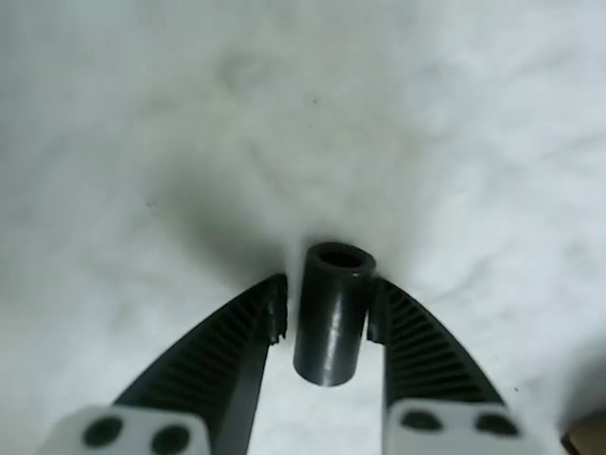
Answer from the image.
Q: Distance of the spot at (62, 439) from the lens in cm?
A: 7.3
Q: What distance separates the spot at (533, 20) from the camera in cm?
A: 10.0
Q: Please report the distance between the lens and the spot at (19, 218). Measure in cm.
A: 12.2
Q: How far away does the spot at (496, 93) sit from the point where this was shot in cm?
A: 10.7
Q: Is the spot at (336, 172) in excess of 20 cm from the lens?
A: Nope
